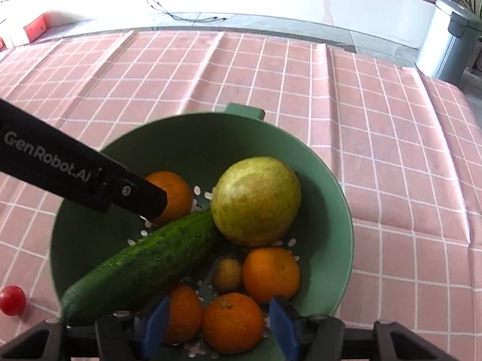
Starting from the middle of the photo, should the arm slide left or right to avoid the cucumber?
right
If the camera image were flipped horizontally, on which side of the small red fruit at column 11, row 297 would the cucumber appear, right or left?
left
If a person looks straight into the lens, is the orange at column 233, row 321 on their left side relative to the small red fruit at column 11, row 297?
yes
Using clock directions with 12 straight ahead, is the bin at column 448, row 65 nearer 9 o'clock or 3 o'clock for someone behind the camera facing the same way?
3 o'clock
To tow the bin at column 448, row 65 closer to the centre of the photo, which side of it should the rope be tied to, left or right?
left
